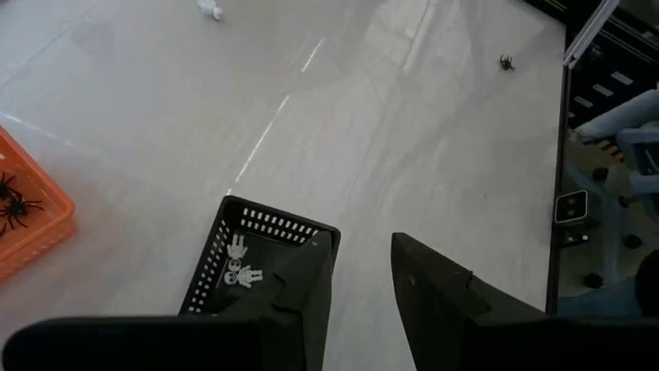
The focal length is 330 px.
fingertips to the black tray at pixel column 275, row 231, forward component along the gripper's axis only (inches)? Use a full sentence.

For the fingertips to be even with the black tray at pixel column 275, row 231, the arm must advance 8.0 in.

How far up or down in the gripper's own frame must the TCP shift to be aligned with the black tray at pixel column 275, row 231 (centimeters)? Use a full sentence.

The up/down move of the end effector in its own frame that lines it up with the black tray at pixel column 275, row 231 is 9.8 cm down.

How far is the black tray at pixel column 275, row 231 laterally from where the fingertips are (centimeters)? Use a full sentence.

The TCP must translate sideways to align with the black tray at pixel column 275, row 231, by 6.8 cm to the left.

